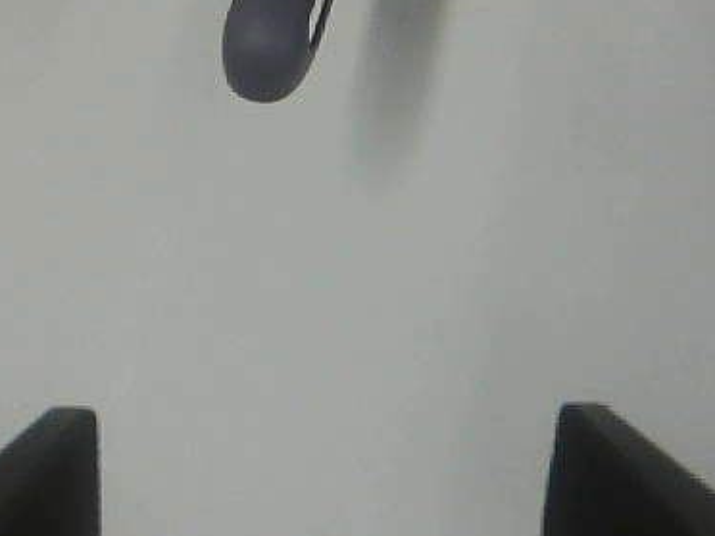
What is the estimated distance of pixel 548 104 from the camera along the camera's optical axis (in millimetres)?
415

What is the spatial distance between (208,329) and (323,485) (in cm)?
7.8

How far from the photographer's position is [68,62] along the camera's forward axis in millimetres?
413

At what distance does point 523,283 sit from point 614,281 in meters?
0.04

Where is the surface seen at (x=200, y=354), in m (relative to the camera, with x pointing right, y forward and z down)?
(-0.064, 0.393, 0.035)

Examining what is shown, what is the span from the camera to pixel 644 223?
40.7 centimetres

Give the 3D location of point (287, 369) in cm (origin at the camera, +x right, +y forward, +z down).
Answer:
(-2.9, 39.3, 4.1)

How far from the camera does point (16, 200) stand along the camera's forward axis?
402 millimetres

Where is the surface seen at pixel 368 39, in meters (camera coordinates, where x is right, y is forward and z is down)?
(0.005, 0.419, -0.101)

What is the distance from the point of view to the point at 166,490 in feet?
1.26

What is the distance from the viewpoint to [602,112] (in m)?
0.41

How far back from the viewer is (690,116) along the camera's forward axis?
0.42 metres

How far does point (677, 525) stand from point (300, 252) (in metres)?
0.32

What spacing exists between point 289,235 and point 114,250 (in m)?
0.07

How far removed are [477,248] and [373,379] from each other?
70 millimetres

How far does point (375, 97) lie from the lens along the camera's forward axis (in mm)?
414

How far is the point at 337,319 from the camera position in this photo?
39.7 centimetres

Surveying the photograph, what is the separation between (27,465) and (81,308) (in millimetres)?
308
